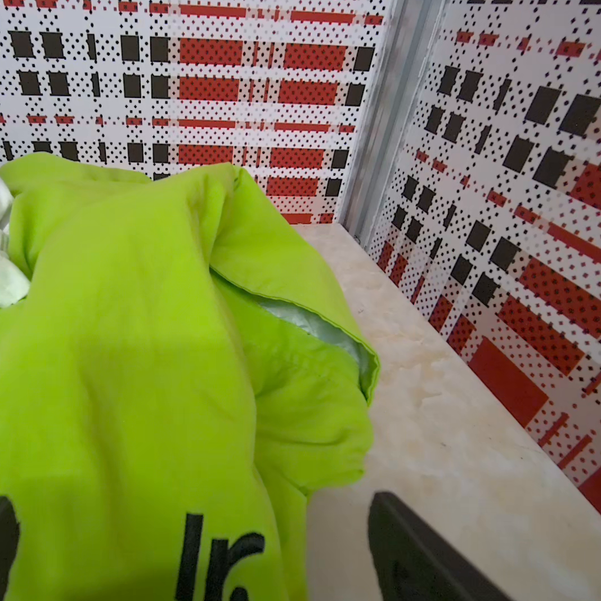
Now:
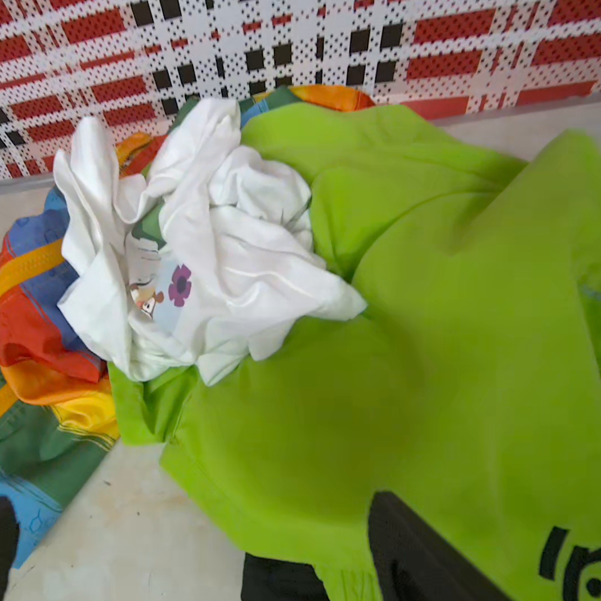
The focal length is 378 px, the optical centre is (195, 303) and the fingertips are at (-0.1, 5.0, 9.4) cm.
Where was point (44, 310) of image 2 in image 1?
out of view
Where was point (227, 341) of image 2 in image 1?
out of view
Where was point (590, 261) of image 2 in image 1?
[245, 260]
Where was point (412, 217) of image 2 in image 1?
[87, 206]
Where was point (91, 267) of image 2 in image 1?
out of view
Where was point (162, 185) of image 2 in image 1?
out of view
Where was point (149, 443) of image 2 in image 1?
out of view
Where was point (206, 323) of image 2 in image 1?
out of view
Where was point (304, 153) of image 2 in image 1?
[30, 183]
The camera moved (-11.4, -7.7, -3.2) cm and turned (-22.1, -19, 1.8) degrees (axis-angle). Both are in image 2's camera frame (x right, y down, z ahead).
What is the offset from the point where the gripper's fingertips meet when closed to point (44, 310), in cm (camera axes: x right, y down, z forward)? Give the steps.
In image 1: out of view, so can't triangulate
Estimated depth: about 27.5 cm
Right of the camera = (x - centre x) * depth / focal length = (44 - 195) * 27.5 / 378 = -11.0 cm
Down from the camera = (y - centre y) * depth / focal length = (310 - 303) * 27.5 / 378 = 0.5 cm
From the fingertips = (right, down, depth) - fingertips = (-11.0, 0.5, 27.5) - (-0.1, 5.0, 9.4) = (-10.9, -4.5, 18.1) cm
Between the fingers? no
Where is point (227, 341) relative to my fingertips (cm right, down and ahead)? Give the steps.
In image 1: out of view, so can't triangulate
Estimated depth: about 23.2 cm
Right of the camera = (x - centre x) * depth / focal length = (227 - 195) * 23.2 / 378 = 2.0 cm
Down from the camera = (y - centre y) * depth / focal length = (341 - 303) * 23.2 / 378 = 2.3 cm
From the fingertips = (right, down, depth) - fingertips = (2.0, 2.3, 23.2) - (-0.1, 5.0, 9.4) = (2.1, -2.7, 13.8) cm
Between the fingers? no
